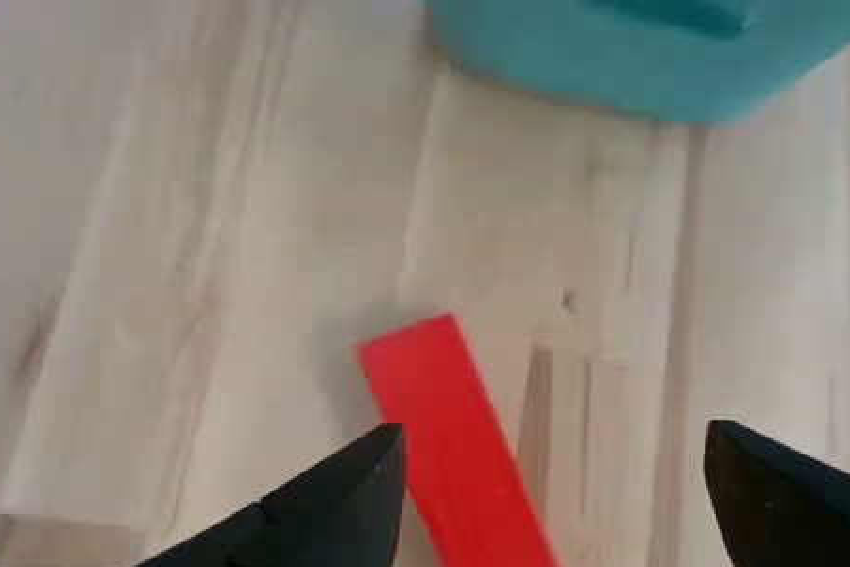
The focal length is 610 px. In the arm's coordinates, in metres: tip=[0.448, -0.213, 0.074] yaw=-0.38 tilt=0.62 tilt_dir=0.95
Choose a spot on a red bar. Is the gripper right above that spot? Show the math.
Red bar: at (465, 490)
Spot straight below the gripper: (505, 460)
Error right in the image: about -0.011 m
Error up in the image: about -0.009 m
Image right, in the arm's axes = (cos(yaw), sin(yaw)) = (cos(-0.38), sin(-0.38)) = (0.929, -0.371)
Image up, in the arm's axes = (-sin(yaw), cos(yaw)) = (0.371, 0.929)
Move = error right * image right + error up * image up = -0.011 * (0.929, -0.371) + (-0.009) * (0.371, 0.929) = (-0.014, -0.004) m
Target = tip + move = (0.448, -0.213) + (-0.014, -0.004) = (0.434, -0.217) m
Length of the move = sqrt((-0.014)^2 + (-0.004)^2) = 0.015 m
Lined up (within 0.02 m)? 0.015 < 0.02, so yes
